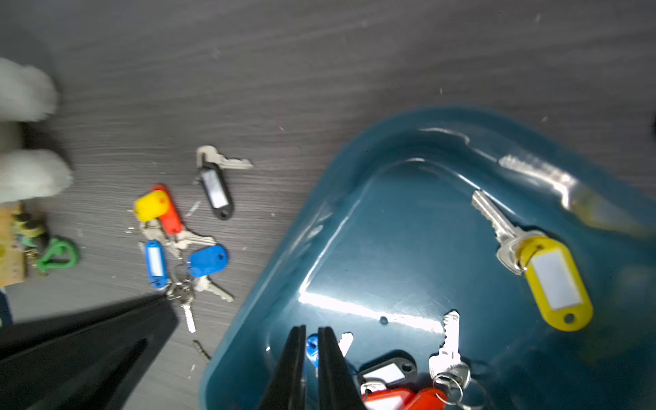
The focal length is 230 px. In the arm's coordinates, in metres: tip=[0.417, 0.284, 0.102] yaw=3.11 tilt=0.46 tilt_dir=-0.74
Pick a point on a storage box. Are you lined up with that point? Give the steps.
Storage box: pixel (390, 248)
Spot straight below the gripper: (359, 261)
Error right in the image ≈ 0.022 m
Error up in the image ≈ 0.012 m
Image right, in the arm's axes = (cos(yaw), sin(yaw)) = (cos(3.11), sin(3.11)) = (-1.000, 0.032)
Image up, in the arm's axes = (-sin(yaw), cos(yaw)) = (-0.032, -1.000)
Move = error right * image right + error up * image up = 0.022 * (-1.000, 0.032) + 0.012 * (-0.032, -1.000) = (-0.022, -0.011) m
New position = tip + move = (0.417, 0.284) + (-0.022, -0.011) = (0.395, 0.273) m
Length of the move = sqrt((-0.022)^2 + (-0.011)^2) = 0.025 m
Lined up (within 0.02 m)? 0.025 >= 0.02, so no
